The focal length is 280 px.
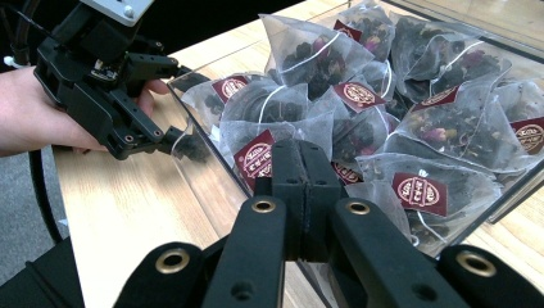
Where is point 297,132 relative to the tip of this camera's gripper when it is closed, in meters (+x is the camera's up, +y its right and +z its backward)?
(0.016, 0.003, -0.017)

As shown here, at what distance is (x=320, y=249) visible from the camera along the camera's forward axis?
83mm

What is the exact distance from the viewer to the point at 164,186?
0.230 metres

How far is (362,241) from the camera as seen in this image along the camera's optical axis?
0.061 metres

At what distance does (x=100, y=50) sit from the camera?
0.617ft

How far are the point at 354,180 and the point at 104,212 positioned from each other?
0.194 m

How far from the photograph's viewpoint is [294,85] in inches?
6.00

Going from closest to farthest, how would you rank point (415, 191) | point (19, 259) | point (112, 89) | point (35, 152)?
point (415, 191), point (112, 89), point (35, 152), point (19, 259)

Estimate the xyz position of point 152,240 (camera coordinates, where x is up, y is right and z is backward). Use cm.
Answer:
(-6.3, -8.6, -20.0)

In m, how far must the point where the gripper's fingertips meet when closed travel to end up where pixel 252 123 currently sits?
0.036

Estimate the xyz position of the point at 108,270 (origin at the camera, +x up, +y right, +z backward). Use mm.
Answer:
(-79, -111, -189)

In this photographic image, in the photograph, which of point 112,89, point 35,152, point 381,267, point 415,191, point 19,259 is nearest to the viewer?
point 381,267

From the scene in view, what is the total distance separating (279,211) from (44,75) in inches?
8.44

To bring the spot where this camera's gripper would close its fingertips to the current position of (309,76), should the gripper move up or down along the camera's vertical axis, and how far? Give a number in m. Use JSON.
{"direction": "up", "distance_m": 0.048}

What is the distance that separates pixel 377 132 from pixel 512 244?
0.134 meters

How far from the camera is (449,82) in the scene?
0.150 m

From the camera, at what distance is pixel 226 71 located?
0.323 metres

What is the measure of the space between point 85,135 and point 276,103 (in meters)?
0.169

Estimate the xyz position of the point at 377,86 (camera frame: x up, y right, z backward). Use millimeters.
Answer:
(36, 56, -147)

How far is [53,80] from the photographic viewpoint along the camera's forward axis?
0.193 metres

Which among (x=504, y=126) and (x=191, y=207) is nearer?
(x=504, y=126)

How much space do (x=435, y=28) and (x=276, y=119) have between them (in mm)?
100

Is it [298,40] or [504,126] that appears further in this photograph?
[298,40]

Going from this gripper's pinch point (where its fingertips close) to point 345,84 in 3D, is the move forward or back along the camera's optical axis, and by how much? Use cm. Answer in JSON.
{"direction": "forward", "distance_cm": 2.3}

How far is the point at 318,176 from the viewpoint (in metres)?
0.086

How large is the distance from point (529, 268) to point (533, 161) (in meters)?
0.098

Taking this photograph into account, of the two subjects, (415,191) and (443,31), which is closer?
(415,191)
